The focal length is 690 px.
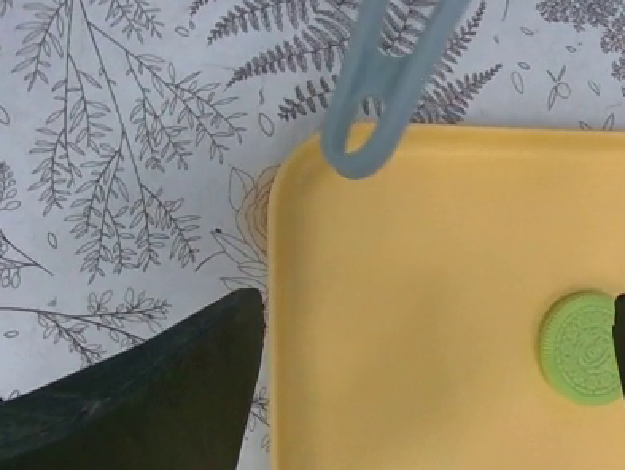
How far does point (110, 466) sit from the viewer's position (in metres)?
0.088

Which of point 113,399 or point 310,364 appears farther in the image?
point 310,364

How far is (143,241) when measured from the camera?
26.0 centimetres

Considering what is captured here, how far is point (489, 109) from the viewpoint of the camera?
0.910 ft

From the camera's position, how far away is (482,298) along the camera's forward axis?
26.5 centimetres

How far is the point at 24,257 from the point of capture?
25.6cm

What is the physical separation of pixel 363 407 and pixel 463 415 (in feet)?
0.128

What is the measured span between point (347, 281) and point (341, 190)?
34 millimetres

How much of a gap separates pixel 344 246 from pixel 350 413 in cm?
6.2

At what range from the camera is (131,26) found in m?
0.268

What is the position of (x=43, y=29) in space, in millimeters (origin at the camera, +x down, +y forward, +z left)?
(-74, 265, 94)

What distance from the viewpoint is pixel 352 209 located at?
0.866 feet

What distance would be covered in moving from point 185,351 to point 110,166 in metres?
0.165

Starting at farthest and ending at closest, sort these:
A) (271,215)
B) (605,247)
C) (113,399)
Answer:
(605,247) > (271,215) > (113,399)

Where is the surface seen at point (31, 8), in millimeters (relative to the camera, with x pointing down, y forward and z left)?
(-81, 266, 98)

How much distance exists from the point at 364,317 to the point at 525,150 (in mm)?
94

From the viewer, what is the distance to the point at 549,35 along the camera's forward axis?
0.930 feet

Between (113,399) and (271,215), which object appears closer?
(113,399)

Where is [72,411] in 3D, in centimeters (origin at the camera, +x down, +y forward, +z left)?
(2.1, 8.8, 2.8)

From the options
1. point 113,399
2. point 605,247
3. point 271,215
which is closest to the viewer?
point 113,399

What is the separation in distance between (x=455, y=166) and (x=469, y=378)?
0.083m

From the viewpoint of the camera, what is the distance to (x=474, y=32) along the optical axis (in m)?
0.280
